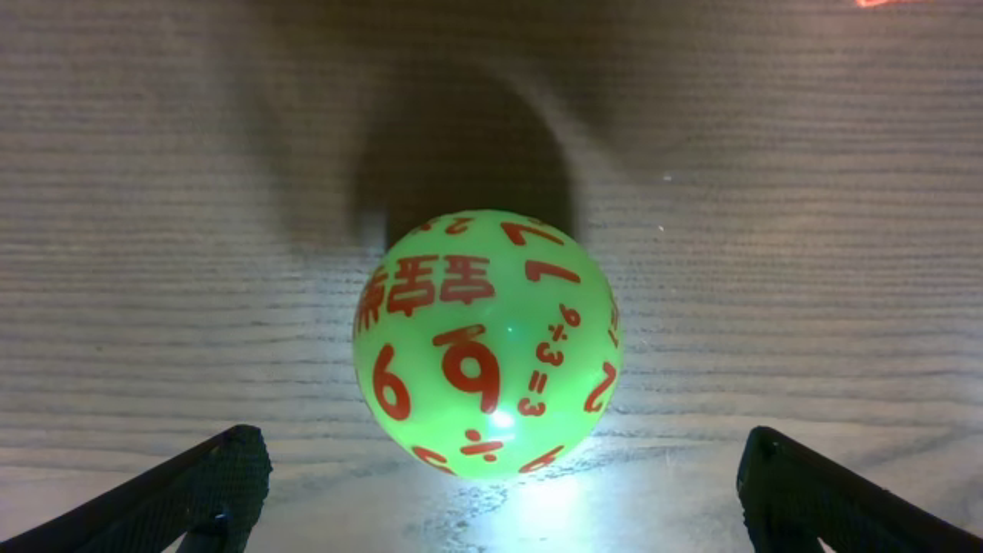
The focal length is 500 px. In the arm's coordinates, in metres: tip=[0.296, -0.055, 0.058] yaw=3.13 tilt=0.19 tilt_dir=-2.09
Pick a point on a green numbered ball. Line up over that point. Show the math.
Green numbered ball: at (490, 346)
Spot straight below the gripper: (488, 438)
Offset right in the picture ~ 0.001 m
Offset up in the picture ~ 0.019 m
Picture right, in the arm's axes = (cos(yaw), sin(yaw)) = (cos(3.13), sin(3.13)) = (-1.000, 0.012)
Picture up, in the arm's axes = (-sin(yaw), cos(yaw)) = (-0.012, -1.000)
Move = offset right * picture right + offset up * picture up = 0.001 * (-1.000, 0.012) + 0.019 * (-0.012, -1.000) = (-0.001, -0.019) m
New position = tip + move = (0.296, -0.055) + (-0.001, -0.019) = (0.295, -0.074) m
Distance to move = sqrt((-0.001)**2 + (-0.019)**2) = 0.019 m
Lined up already (within 0.02 m)? 0.019 < 0.02, so yes
